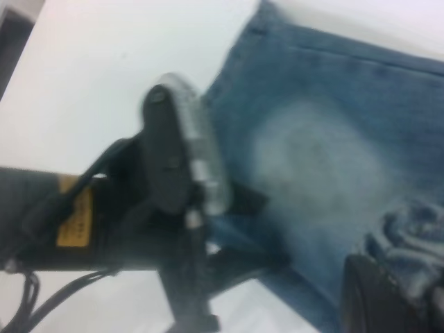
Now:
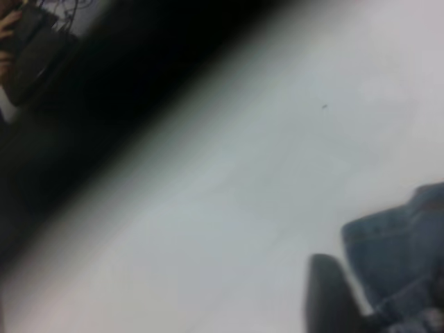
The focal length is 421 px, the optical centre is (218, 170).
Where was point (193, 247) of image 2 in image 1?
[74, 164]
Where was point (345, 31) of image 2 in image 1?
out of view
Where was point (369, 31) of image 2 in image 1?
out of view
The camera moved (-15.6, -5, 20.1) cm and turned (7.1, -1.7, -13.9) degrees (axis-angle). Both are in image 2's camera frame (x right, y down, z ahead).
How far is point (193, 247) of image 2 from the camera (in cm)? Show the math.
Same point in image 1: (74, 164)
Lens distortion: small
Corrected for the turn = (74, 164) rotated by (-7.1, 1.7, 13.9) degrees = (87, 183)
Parallax in x = 87 − 193 = -106 px
Pixels from centre = 87 − 218 = -131 px
Depth = (focal length × move right − pixels from centre × move ahead) / parallax = (421 × (-15.6) − (-131) × 20.1) / (-106) = (-6567.6 − (-2633.1)) / (-106) = -3934.5 / (-106) = 37.1 cm
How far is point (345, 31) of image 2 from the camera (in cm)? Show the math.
Same point in image 1: out of view, so can't triangulate
Depth by eye ≈ 39.4 cm
